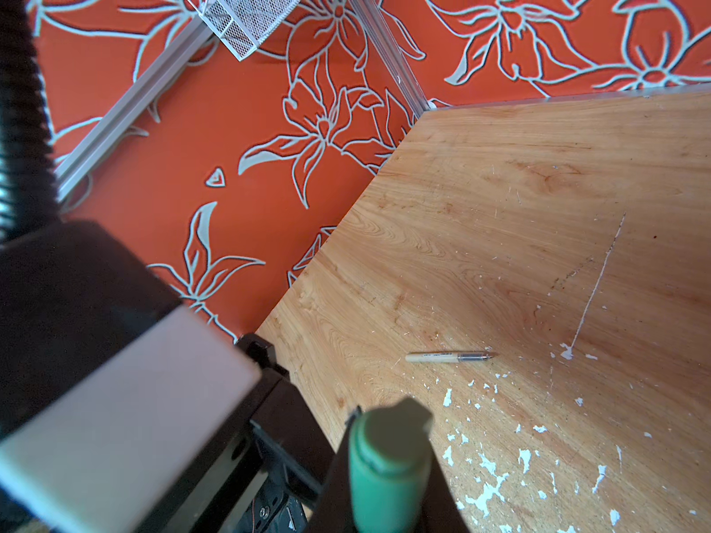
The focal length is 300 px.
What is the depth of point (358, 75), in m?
0.721
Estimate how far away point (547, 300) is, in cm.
35.2
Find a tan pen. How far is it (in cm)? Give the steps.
Position in the image: (447, 356)
Opposite edges: (405, 357), (493, 357)
Span in the image = 493 - 405 = 88 px
Physical span ≈ 12.0 cm
Depth = focal length * physical span / span in the image = 300 * 12.0 / 88 = 40.9 cm
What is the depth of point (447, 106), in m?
0.770
